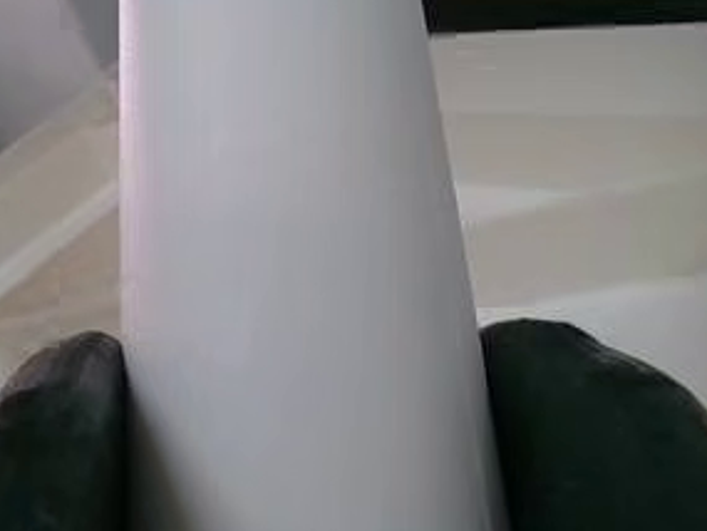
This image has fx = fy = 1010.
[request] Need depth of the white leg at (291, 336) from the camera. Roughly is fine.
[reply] 8cm
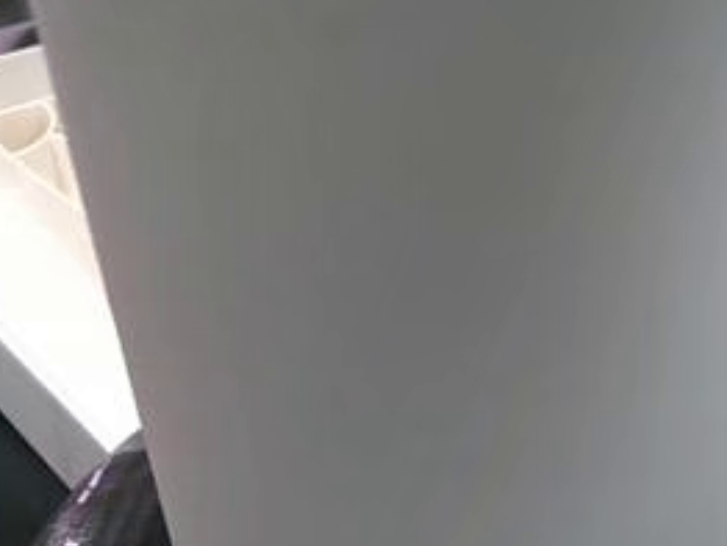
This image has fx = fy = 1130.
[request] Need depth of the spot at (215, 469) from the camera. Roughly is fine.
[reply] 6cm
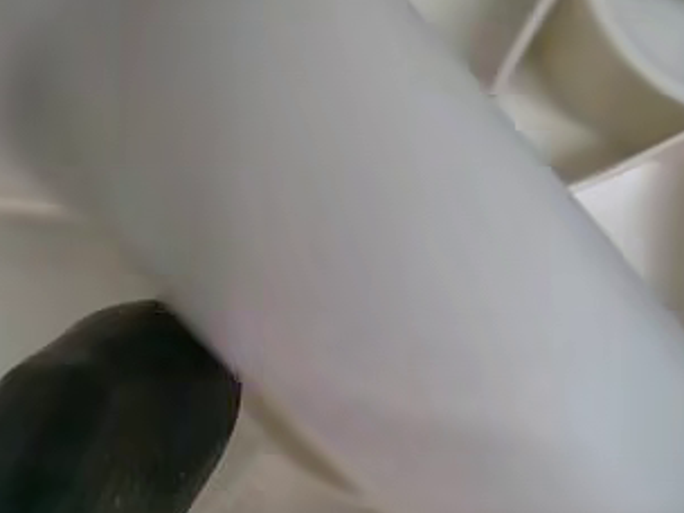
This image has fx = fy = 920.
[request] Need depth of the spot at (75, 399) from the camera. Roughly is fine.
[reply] 7cm
